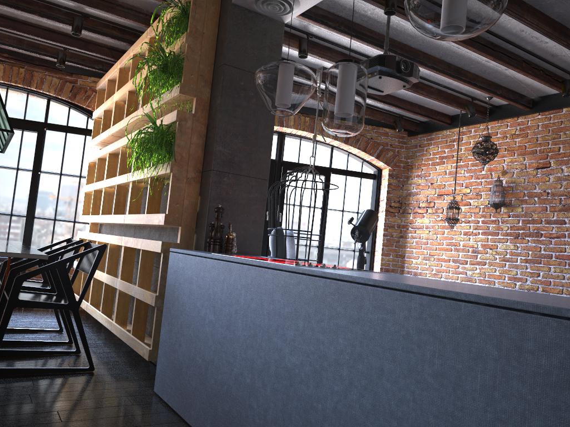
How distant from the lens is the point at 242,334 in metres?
2.05

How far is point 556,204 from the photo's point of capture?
16.0ft

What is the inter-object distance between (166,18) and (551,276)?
4191mm

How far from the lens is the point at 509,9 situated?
128 inches

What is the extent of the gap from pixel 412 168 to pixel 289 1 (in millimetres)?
3853

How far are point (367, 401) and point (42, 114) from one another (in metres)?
43.4

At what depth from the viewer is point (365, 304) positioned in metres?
1.45

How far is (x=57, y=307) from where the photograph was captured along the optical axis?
3049mm

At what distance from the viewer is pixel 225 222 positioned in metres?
3.09

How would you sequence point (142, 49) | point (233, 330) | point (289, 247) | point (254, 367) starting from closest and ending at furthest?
point (254, 367)
point (233, 330)
point (142, 49)
point (289, 247)

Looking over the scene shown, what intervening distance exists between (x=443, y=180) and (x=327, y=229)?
125 ft

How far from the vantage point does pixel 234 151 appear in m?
3.13

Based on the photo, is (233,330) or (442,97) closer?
(233,330)

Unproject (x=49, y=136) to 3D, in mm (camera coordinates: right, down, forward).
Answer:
(-18752, -6168, 39533)

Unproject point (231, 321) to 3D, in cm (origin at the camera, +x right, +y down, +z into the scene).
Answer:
(-23, 47, 214)

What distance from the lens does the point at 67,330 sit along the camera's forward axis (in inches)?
150

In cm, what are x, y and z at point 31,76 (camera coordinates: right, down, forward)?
(-280, -152, 549)

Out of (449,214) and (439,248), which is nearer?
(449,214)

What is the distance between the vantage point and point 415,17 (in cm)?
183

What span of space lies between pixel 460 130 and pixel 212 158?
393cm

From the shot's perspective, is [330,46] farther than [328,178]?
No

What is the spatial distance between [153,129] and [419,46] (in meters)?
2.40

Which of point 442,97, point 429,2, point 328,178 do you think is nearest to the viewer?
point 429,2
